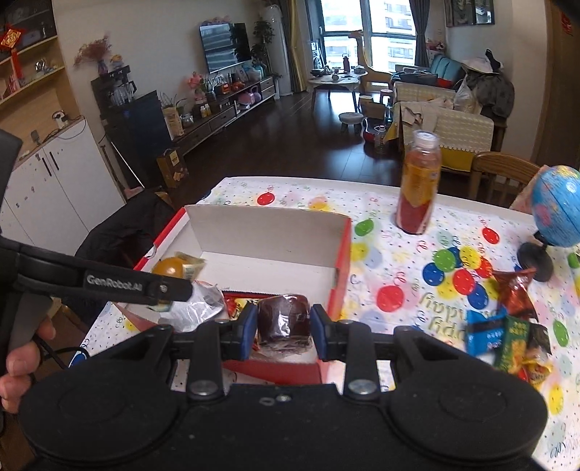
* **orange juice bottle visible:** YES
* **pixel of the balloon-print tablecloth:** (398, 268)
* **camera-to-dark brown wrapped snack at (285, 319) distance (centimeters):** 14
